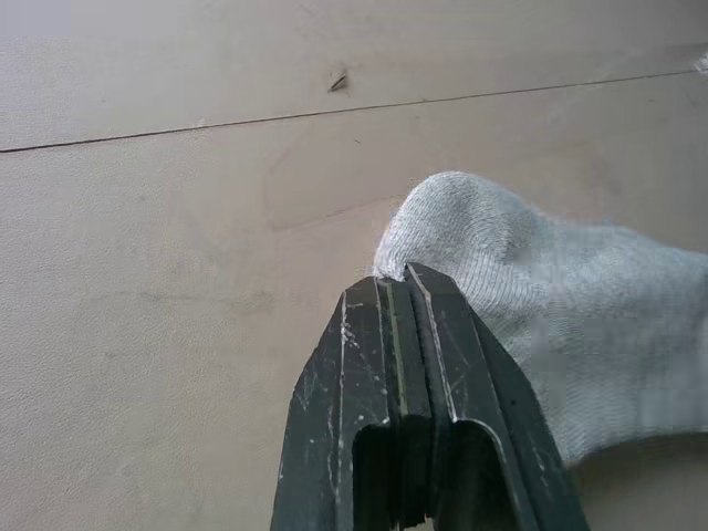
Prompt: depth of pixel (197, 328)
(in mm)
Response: 107 mm

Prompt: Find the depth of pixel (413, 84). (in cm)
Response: 17.4 cm

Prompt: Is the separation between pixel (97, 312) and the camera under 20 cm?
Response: yes

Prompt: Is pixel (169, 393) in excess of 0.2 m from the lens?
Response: no

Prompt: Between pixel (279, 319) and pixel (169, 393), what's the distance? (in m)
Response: 0.031 m

